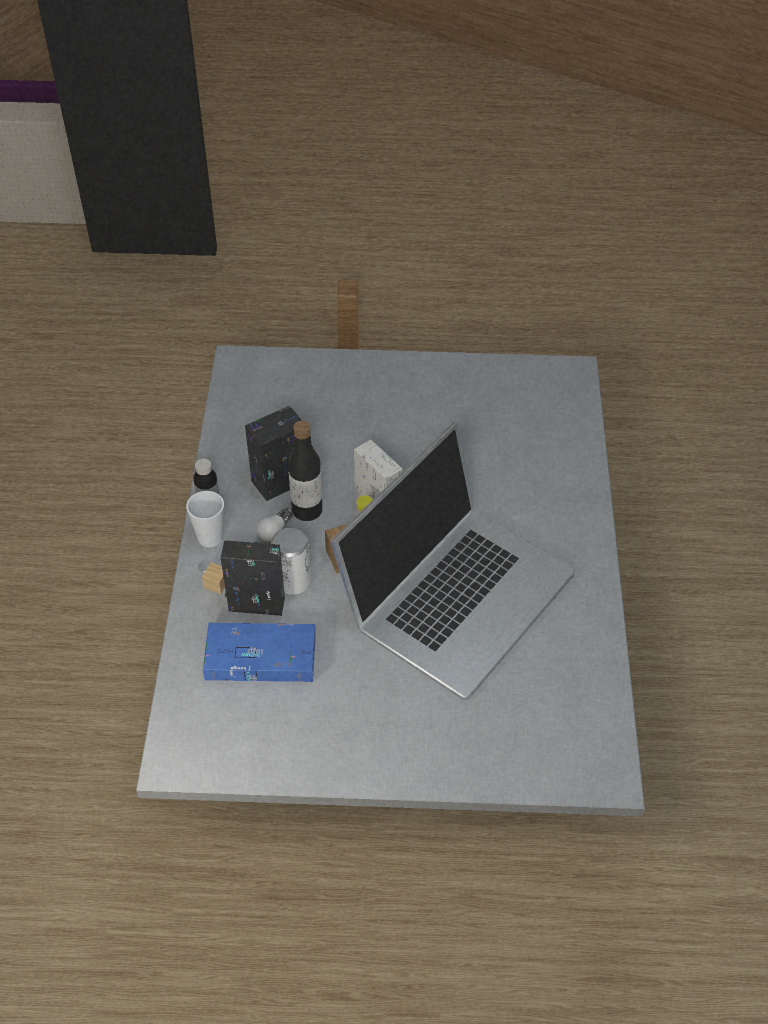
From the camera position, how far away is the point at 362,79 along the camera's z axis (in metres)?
4.72

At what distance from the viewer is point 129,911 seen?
2.64m

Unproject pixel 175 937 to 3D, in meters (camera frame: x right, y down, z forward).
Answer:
(-0.439, 0.896, 2.606)

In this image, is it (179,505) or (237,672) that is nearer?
(237,672)

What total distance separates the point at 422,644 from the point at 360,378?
2.270 ft

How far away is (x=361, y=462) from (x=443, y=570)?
0.25 m

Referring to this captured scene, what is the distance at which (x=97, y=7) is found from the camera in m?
3.39

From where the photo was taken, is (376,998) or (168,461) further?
(168,461)

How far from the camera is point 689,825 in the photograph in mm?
2776

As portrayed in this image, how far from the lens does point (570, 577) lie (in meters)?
2.28

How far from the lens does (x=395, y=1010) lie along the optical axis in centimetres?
251.4

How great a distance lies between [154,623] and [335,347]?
1.10 metres

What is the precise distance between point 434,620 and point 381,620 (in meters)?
0.10

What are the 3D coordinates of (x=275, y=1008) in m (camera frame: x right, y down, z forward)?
(-0.220, 1.009, 2.514)

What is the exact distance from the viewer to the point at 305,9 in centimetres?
505.6

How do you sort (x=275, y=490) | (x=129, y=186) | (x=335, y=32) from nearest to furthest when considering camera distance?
(x=275, y=490) < (x=129, y=186) < (x=335, y=32)

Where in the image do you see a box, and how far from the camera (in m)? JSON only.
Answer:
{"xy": [271, 451], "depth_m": 2.314}

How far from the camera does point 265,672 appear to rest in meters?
2.12
